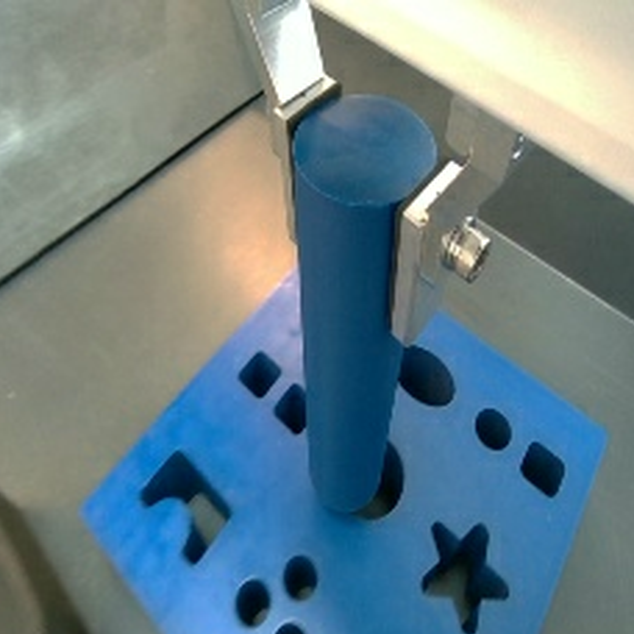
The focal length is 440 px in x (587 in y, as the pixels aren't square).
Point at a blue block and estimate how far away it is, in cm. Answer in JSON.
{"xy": [490, 488], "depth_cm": 25.5}
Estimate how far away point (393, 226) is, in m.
0.116
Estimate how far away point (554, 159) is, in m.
0.359
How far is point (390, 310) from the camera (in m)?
0.133
